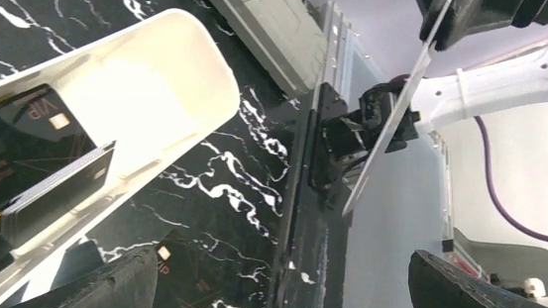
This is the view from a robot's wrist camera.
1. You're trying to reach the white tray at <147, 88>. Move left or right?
left
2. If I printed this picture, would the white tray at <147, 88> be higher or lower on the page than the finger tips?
higher
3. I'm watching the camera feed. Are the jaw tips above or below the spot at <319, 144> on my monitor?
below
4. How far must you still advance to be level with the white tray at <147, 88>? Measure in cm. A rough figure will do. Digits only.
28
